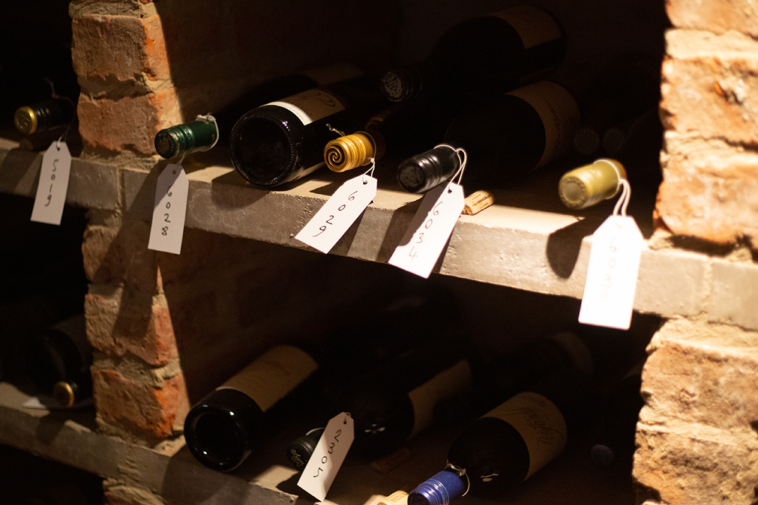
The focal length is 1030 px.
- Quick one: depth of the wine bottle at (295,365)?
- around 1.022 m
- Quick one: depth of the dusty bottle at (482,57)?
- around 0.929 m
- Quick one: depth of the brick at (126,120)?
- around 0.922 m
- Quick one: depth of the yellow foil capsule at (591,183)?
- around 0.709 m
